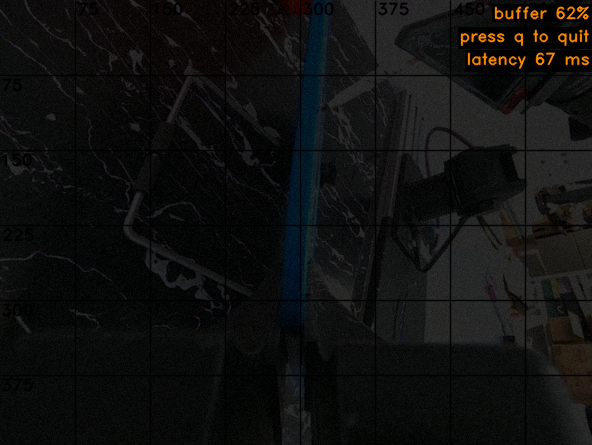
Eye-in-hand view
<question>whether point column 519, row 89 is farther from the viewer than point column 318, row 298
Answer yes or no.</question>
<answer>Yes</answer>
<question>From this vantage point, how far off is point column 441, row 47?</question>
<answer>Roughly 23.9 cm</answer>
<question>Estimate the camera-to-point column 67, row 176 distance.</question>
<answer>Roughly 19.6 cm</answer>
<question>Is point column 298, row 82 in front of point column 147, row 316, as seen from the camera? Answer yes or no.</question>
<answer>No</answer>
